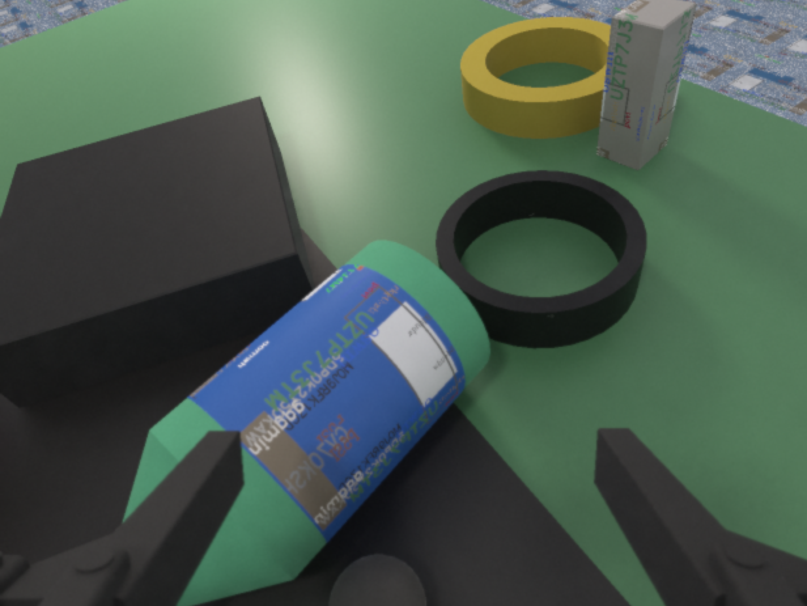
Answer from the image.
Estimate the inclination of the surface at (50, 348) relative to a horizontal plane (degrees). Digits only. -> 90
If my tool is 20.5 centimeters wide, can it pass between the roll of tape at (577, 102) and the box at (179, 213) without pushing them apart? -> no
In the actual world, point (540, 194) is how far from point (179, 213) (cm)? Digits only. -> 17.6
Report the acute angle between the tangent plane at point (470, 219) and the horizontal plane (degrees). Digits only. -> 90
